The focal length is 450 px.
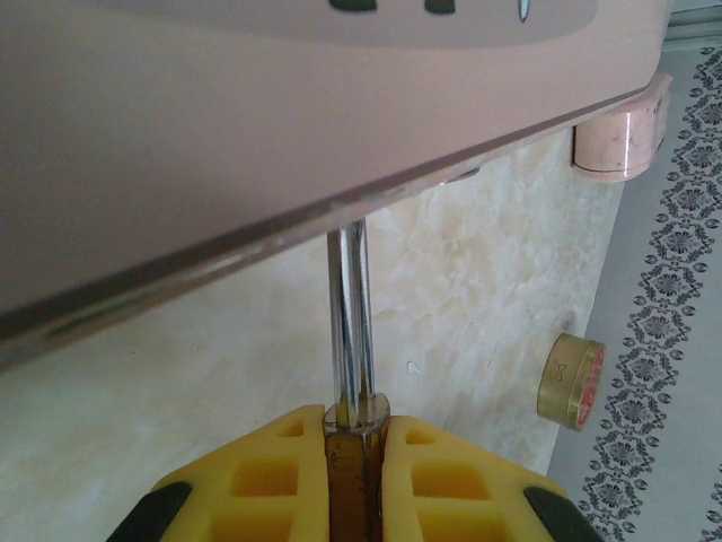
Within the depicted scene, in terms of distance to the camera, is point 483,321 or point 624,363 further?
point 624,363

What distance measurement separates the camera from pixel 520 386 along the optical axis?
15.97 inches

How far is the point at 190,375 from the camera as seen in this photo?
0.134 metres

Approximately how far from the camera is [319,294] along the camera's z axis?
17.1cm

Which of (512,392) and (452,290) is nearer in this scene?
(452,290)

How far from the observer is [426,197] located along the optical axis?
21.5 centimetres

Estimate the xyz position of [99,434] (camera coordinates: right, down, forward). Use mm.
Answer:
(-67, 42, 116)

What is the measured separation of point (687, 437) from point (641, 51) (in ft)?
2.037

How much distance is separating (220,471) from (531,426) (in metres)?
0.474

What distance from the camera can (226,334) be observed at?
0.141 metres

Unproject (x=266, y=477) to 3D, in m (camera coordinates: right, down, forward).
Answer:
(-0.014, 0.033, 0.072)

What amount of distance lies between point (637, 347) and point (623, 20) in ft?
2.031

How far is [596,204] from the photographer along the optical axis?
1.571 ft

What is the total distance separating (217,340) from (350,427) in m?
0.074

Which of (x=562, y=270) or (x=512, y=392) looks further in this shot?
(x=562, y=270)

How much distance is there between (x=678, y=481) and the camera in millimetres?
557

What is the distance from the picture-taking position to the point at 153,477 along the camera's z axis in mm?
131
